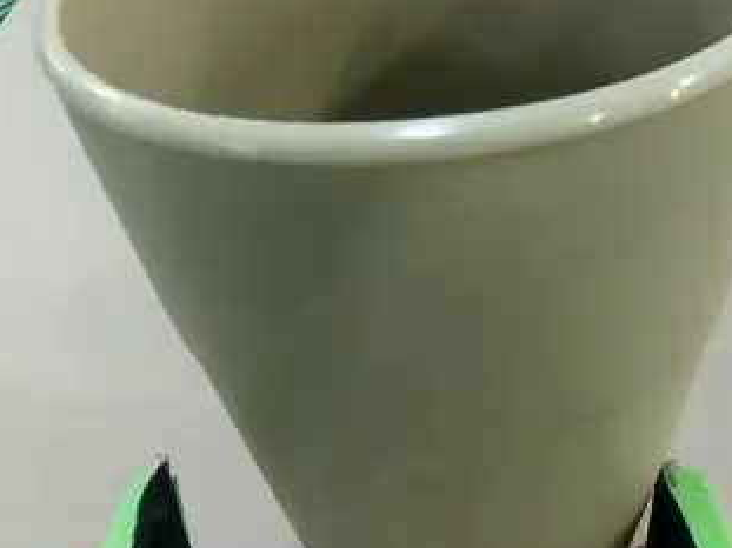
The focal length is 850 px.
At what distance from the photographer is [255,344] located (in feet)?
0.293

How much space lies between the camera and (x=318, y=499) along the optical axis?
11.8 centimetres

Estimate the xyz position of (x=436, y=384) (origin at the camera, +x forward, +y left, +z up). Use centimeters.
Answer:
(8.7, -0.7, -1.1)

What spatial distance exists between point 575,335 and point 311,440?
0.036 metres

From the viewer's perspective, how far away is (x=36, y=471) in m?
0.236

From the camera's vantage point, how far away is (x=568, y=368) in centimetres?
8.7

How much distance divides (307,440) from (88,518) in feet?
0.483

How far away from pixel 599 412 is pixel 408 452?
0.074 feet

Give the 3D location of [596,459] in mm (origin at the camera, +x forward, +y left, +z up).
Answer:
(105, -29, -24)

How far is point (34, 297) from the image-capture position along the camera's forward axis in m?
0.289

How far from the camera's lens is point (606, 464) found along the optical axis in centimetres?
10.8

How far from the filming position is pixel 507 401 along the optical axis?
89 millimetres

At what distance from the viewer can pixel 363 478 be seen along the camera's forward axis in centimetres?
10.5

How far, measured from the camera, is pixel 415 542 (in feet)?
0.381

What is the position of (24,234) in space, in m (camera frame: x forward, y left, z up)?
(0.316, 0.133, 0.015)
